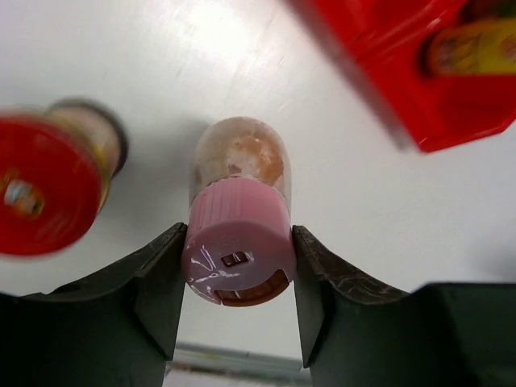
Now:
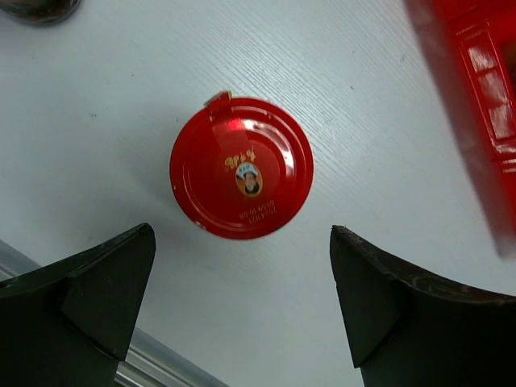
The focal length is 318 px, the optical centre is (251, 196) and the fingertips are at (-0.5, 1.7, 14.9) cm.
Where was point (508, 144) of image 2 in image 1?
[375, 35]
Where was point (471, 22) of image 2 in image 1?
out of view
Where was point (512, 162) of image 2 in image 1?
[385, 52]
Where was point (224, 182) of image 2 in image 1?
out of view
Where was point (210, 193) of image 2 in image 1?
out of view
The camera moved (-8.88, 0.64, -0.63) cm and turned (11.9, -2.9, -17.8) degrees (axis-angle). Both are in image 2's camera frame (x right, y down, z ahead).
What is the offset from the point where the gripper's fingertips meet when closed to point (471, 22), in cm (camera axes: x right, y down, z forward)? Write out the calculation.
In image 1: out of view, so can't triangulate
Depth by eye ≈ 23.4 cm
Right of the camera ≈ 16.4 cm
Down from the camera ≈ -13.0 cm
Offset = (right, down, depth) - fingertips = (16.4, -13.0, 23.4) - (-0.5, 1.7, 14.9) = (16.9, -14.7, 8.5) cm
Would closing now pinch that exact spot? no
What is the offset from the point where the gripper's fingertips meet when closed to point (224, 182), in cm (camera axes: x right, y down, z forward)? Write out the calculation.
In image 1: out of view, so can't triangulate
Depth by eye ≈ 14.2 cm
Right of the camera = (x - centre x) × depth / focal length = (224 - 251) × 14.2 / 318 = -1.2 cm
Down from the camera = (y - centre y) × depth / focal length = (182 - 196) × 14.2 / 318 = -0.6 cm
Offset = (right, down, depth) - fingertips = (-1.2, -0.6, 14.2) - (-0.5, 1.7, 14.9) = (-0.7, -2.3, -0.7) cm
Would closing now pinch that exact spot? no
